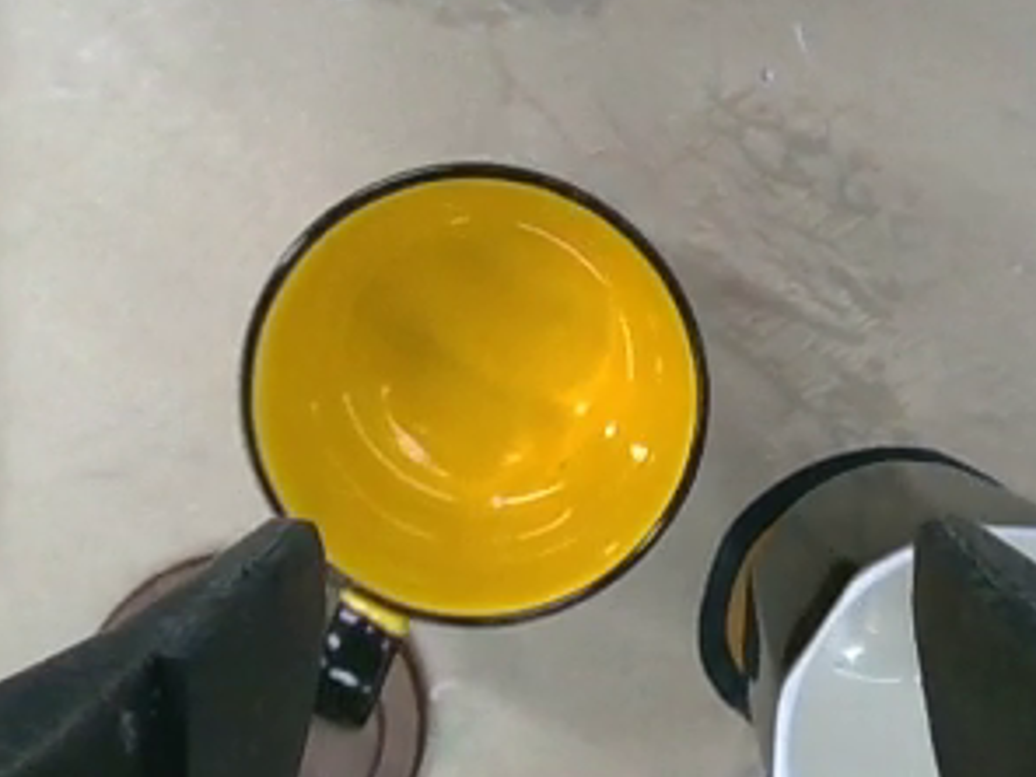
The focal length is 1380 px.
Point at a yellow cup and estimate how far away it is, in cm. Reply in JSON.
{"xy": [477, 362], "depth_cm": 34.3}
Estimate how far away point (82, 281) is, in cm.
34.6
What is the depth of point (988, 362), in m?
0.358
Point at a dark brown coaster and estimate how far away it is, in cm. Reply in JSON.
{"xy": [362, 771], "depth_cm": 35.8}
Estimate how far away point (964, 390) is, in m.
0.359
